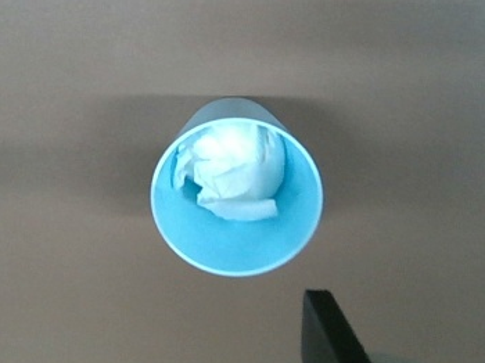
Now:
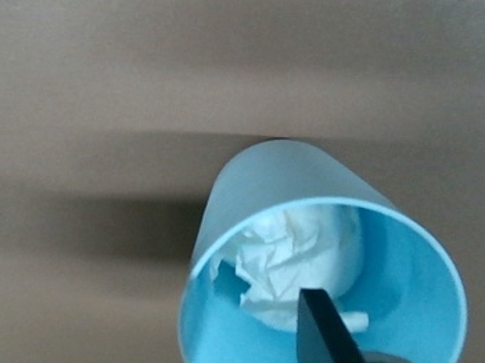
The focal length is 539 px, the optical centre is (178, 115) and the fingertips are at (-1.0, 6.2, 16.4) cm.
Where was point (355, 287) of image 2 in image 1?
[278, 191]
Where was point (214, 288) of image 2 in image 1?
[181, 193]
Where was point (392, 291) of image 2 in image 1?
[296, 190]
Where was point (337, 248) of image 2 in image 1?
[260, 163]
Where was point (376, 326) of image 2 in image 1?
[287, 215]
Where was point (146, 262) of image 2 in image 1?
[138, 191]
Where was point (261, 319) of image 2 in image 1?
[210, 208]
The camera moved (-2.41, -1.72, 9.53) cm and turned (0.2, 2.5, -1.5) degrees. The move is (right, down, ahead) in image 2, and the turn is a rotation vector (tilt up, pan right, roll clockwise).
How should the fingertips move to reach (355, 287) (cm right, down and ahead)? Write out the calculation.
Match in image 1: (278, 191)
Lens distortion: small
Corrected for the turn = (278, 191) rotated by (-0.2, -2.5, 1.5) degrees = (252, 195)
Disparity in x = 252 - 355 = -103 px
Pixels from centre = 252 - 178 = 74 px
Depth = (focal length * move right - pixels from centre * move ahead) / disparity = (539 * (-2.41) - 74 * 9.53) / (-103) = (-1298.99 - 705.22) / (-103) = -2004.21 / (-103) = 19.5 cm
Right of the camera = (x - centre x) * depth / focal length = (355 - 178) * 19.5 / 539 = 6.4 cm
Down from the camera = (y - centre y) * depth / focal length = (287 - 115) * 19.5 / 539 = 6.2 cm
Offset = (right, down, depth) - fingertips = (6.4, 6.2, 19.5) - (-1.0, 6.2, 16.4) = (7.4, 0.0, 3.1) cm
Would closing now pinch that exact spot? no
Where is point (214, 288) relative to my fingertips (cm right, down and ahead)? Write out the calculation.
Match in image 1: (181, 193)
Lens distortion: small
Corrected for the turn = (181, 193) rotated by (-0.2, -2.5, 1.5) degrees = (155, 195)
Disparity in y = 195 - 288 = -93 px
Pixels from centre = 195 - 115 = 80 px
Depth = (focal length * move down - pixels from centre * move ahead) / disparity = (539 * (-1.72) - 80 * 9.53) / (-93) = (-927.08 - 762.4) / (-93) = -1689.48 / (-93) = 18.2 cm
Right of the camera = (x - centre x) * depth / focal length = (214 - 178) * 18.2 / 539 = 1.2 cm
Down from the camera = (y - centre y) * depth / focal length = (288 - 115) * 18.2 / 539 = 5.8 cm
Offset = (right, down, depth) - fingertips = (1.2, 5.8, 18.2) - (-1.0, 6.2, 16.4) = (2.2, -0.4, 1.8) cm
Would closing now pinch that exact spot? no
